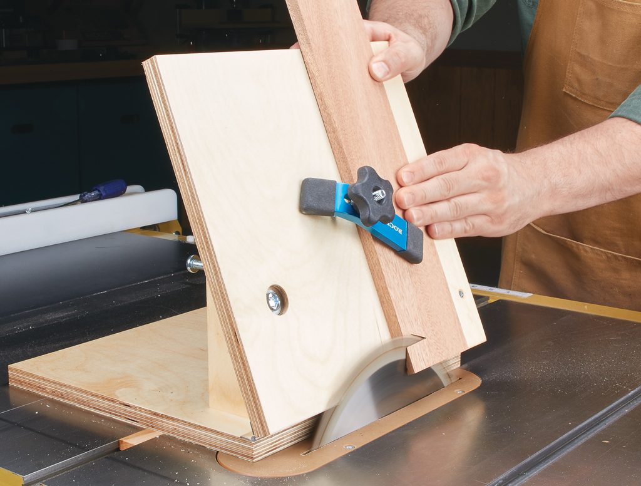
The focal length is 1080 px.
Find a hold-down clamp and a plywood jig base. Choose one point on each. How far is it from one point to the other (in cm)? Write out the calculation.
Hold-down clamp: pixel (365, 210), depth ≈ 107.1 cm
Plywood jig base: pixel (153, 385), depth ≈ 113.3 cm
Gap across the image ≈ 28.6 cm
Depth gap = 113.3 - 107.1 = 6.2 cm
Total distance = √(gap across the image² + depth gap²) = √(28.6² + 6.2²) = 29.3 cm
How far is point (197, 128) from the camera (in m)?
1.003
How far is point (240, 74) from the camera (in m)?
1.059
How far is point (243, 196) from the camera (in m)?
1.024
